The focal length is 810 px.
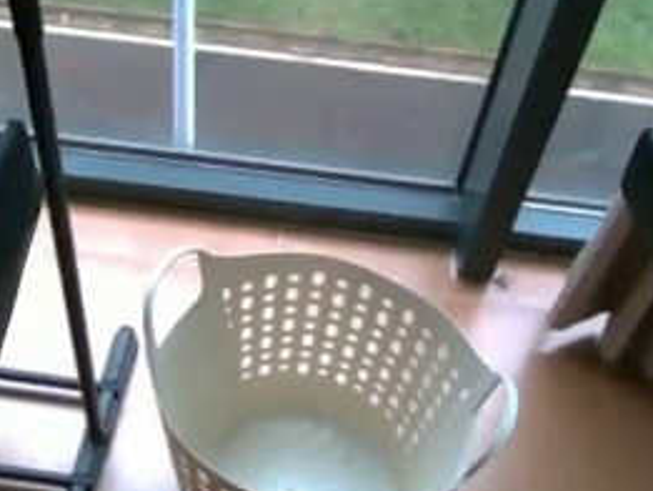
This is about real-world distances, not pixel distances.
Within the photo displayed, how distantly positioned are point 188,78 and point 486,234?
630 mm

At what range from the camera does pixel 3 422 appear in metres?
1.185

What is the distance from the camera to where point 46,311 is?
131.0cm

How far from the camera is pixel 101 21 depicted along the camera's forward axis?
4.657 feet

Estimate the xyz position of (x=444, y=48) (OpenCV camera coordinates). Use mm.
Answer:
(215, -367, 1503)

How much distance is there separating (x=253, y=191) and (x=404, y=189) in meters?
0.312

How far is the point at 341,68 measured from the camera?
153.2 centimetres

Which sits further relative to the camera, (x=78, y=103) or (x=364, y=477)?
(x=78, y=103)

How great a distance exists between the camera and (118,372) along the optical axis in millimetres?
1251

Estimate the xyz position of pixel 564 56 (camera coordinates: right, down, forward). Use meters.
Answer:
(0.340, -0.273, 1.175)

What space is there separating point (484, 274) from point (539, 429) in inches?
11.78

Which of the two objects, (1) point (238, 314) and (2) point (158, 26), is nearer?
(1) point (238, 314)

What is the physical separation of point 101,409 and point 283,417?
27.6 cm

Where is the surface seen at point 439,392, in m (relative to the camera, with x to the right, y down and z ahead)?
(0.141, 0.188, 1.066)

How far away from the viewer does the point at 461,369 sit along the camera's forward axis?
1026 millimetres

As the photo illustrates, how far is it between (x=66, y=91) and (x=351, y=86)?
560 millimetres

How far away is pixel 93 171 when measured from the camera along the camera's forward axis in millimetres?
1515

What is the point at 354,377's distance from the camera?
125.1 centimetres

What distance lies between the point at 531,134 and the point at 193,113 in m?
0.674

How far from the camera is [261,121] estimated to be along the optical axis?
1.625 m

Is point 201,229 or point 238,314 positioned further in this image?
point 201,229
